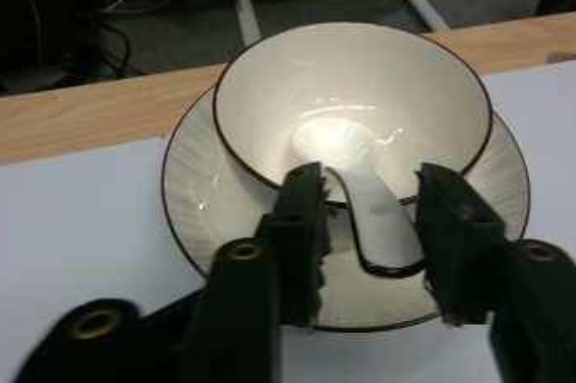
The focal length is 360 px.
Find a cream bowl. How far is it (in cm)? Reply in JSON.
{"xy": [359, 72], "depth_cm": 19.2}
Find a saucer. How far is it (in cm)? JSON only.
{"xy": [220, 199], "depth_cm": 18.7}
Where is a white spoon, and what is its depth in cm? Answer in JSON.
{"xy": [332, 141], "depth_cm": 18.7}
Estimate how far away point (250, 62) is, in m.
0.17
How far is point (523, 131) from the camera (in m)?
0.25
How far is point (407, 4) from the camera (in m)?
1.61
